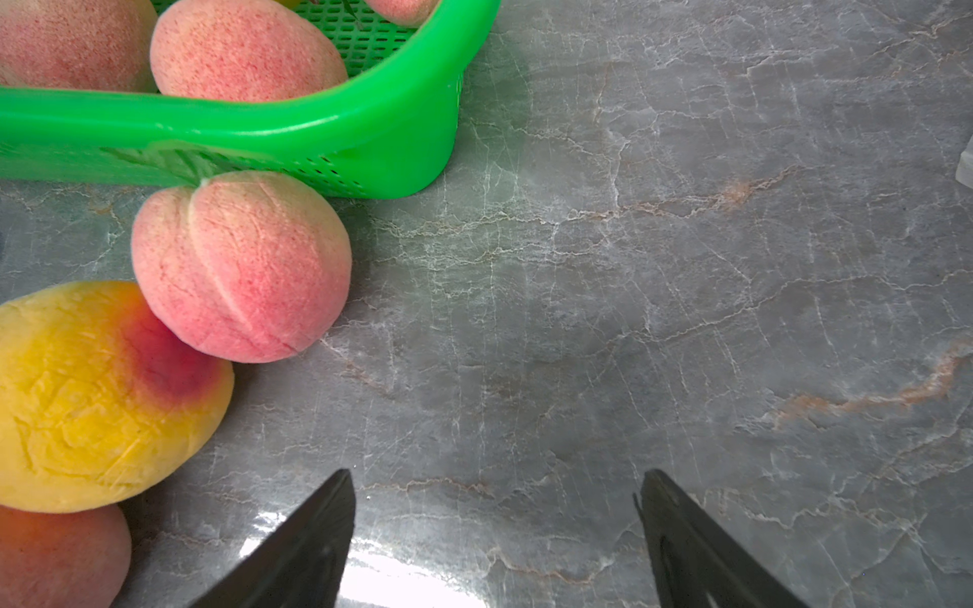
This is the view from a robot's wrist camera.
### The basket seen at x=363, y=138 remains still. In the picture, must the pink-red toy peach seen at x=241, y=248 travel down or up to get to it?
up

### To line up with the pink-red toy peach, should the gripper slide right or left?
left

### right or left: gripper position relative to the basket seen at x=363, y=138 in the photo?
right

